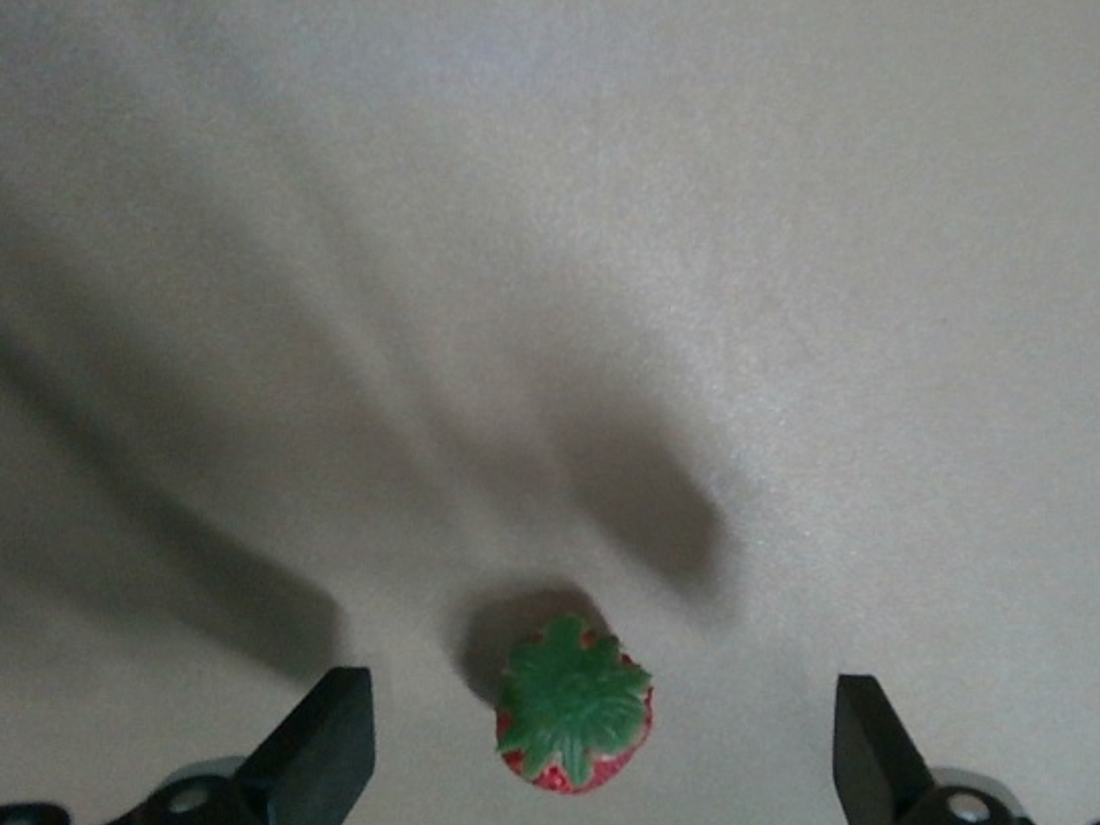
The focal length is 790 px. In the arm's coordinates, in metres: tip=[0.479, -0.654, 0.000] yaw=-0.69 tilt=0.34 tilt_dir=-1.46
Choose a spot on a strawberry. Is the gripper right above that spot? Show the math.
Strawberry: at (574, 712)
Where the gripper would land: (605, 719)
Offset right in the image ~ -0.009 m
Offset up in the image ~ 0.014 m
Image right, in the arm's axes = (cos(yaw), sin(yaw)) = (cos(-0.69), sin(-0.69)) = (0.771, -0.637)
Image up, in the arm's axes = (-sin(yaw), cos(yaw)) = (0.637, 0.771)
Move = offset right * image right + offset up * image up = -0.009 * (0.771, -0.637) + 0.014 * (0.637, 0.771) = (0.002, 0.017) m
Goal = tip + move = (0.479, -0.654) + (0.002, 0.017) = (0.481, -0.637) m
Distance to move = sqrt(0.002**2 + 0.017**2) = 0.017 m
Lined up (within 0.02 m)? 0.017 < 0.02, so yes
